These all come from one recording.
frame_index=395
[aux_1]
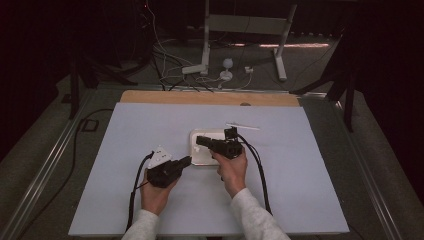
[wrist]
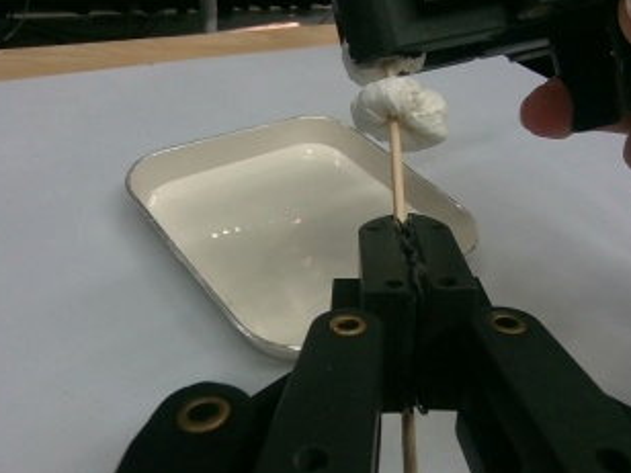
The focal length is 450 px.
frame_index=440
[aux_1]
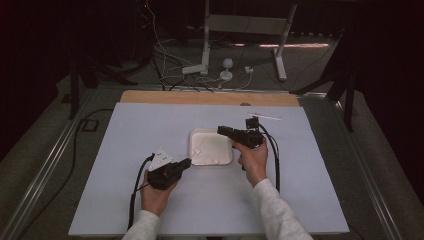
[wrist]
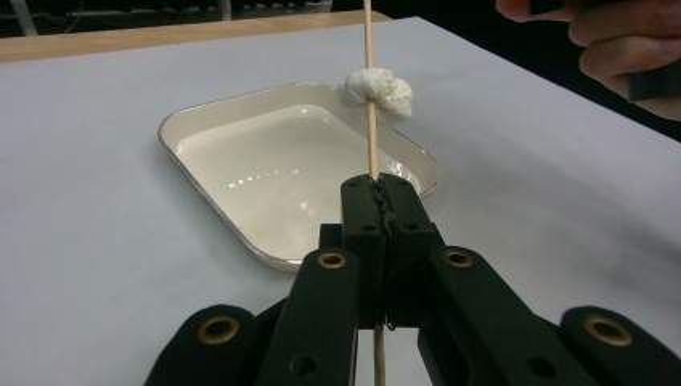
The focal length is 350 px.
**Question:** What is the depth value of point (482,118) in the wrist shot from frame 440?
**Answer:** About 0.357 m.

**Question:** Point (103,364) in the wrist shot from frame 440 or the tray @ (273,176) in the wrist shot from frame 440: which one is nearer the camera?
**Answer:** Should be point (103,364) in the wrist shot from frame 440.

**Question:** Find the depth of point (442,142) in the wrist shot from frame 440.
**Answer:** 0.309 m or so.

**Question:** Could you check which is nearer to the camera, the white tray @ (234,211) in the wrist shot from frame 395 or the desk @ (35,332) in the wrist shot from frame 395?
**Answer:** the desk

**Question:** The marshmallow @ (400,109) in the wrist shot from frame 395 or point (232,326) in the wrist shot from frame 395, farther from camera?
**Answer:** Point (232,326) in the wrist shot from frame 395 is further away.

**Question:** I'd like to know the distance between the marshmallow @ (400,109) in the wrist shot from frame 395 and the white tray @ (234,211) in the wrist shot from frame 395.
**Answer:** Roughly 0.145 m in a straight line.

